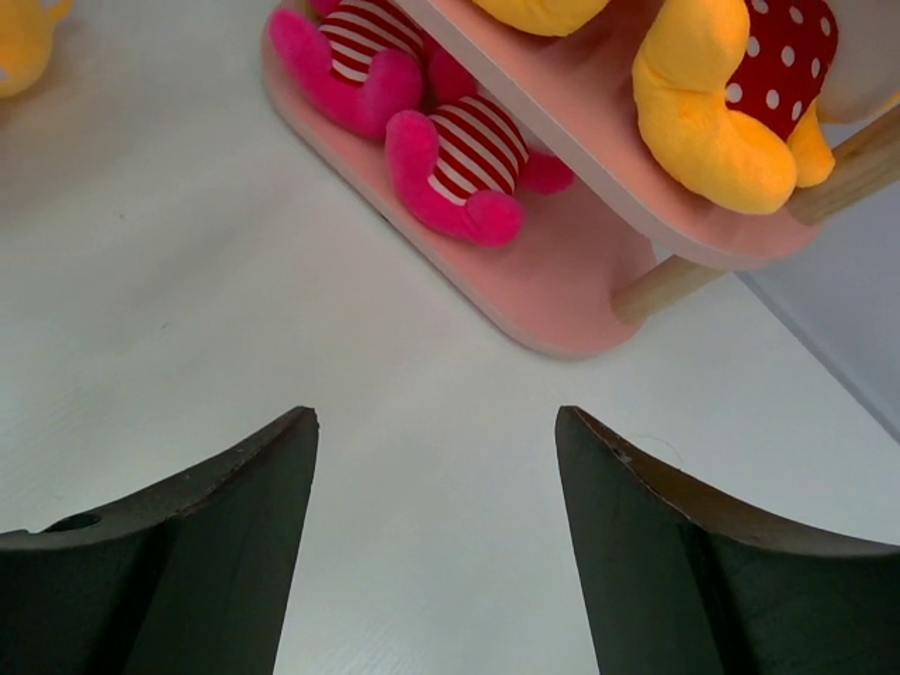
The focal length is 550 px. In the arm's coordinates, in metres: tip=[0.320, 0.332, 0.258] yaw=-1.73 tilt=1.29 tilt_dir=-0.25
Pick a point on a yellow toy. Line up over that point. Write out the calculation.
Yellow toy: pixel (30, 21)
Where the gripper would land: (327, 507)
Gap right in the image ≈ -0.215 m
Gap up in the image ≈ 0.276 m
Image right, in the arm's axes = (cos(yaw), sin(yaw)) = (cos(-1.73), sin(-1.73)) = (-0.159, -0.987)
Image up, in the arm's axes = (-sin(yaw), cos(yaw)) = (0.987, -0.159)
Move = gap right * image right + gap up * image up = -0.215 * (-0.159, -0.987) + 0.276 * (0.987, -0.159) = (0.307, 0.168) m
Target = tip + move = (0.320, 0.332) + (0.307, 0.168) = (0.627, 0.500) m
Length of the move = sqrt(0.307^2 + 0.168^2) = 0.350 m
Lined up before moving (within 0.02 m)? 0.350 >= 0.02, so no
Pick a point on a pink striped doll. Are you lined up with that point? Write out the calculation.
Pink striped doll: pixel (460, 161)
Where the gripper would land: (327, 507)
Gap right in the image ≈ 0.060 m
Gap up in the image ≈ 0.222 m
Image right, in the arm's axes = (cos(yaw), sin(yaw)) = (cos(-1.73), sin(-1.73)) = (-0.159, -0.987)
Image up, in the arm's axes = (-sin(yaw), cos(yaw)) = (0.987, -0.159)
Move = gap right * image right + gap up * image up = 0.060 * (-0.159, -0.987) + 0.222 * (0.987, -0.159) = (0.210, -0.095) m
Target = tip + move = (0.320, 0.332) + (0.210, -0.095) = (0.530, 0.237) m
Length of the move = sqrt(0.210^2 + (-0.095)^2) = 0.230 m
Lined up (within 0.02 m)? 0.230 >= 0.02, so no
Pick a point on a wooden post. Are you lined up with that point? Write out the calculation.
Wooden post: pixel (866, 168)
Where the gripper would land: (327, 507)
Gap right in the image ≈ 0.212 m
Gap up in the image ≈ 0.138 m
Image right, in the arm's axes = (cos(yaw), sin(yaw)) = (cos(-1.73), sin(-1.73)) = (-0.159, -0.987)
Image up, in the arm's axes = (-sin(yaw), cos(yaw)) = (0.987, -0.159)
Move = gap right * image right + gap up * image up = 0.212 * (-0.159, -0.987) + 0.138 * (0.987, -0.159) = (0.102, -0.231) m
Target = tip + move = (0.320, 0.332) + (0.102, -0.231) = (0.422, 0.101) m
Length of the move = sqrt(0.102^2 + (-0.231)^2) = 0.253 m
Lined up (within 0.02 m)? 0.253 >= 0.02, so no
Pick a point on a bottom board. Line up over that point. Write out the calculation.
Bottom board: pixel (544, 287)
Where the gripper would land: (327, 507)
Gap right in the image ≈ 0.149 m
Gap up in the image ≈ 0.168 m
Image right, in the arm's axes = (cos(yaw), sin(yaw)) = (cos(-1.73), sin(-1.73)) = (-0.159, -0.987)
Image up, in the arm's axes = (-sin(yaw), cos(yaw)) = (0.987, -0.159)
Move = gap right * image right + gap up * image up = 0.149 * (-0.159, -0.987) + 0.168 * (0.987, -0.159) = (0.142, -0.174) m
Target = tip + move = (0.320, 0.332) + (0.142, -0.174) = (0.462, 0.158) m
Length of the move = sqrt(0.142^2 + (-0.174)^2) = 0.225 m
Lined up before moving (within 0.02 m)? 0.225 >= 0.02, so no
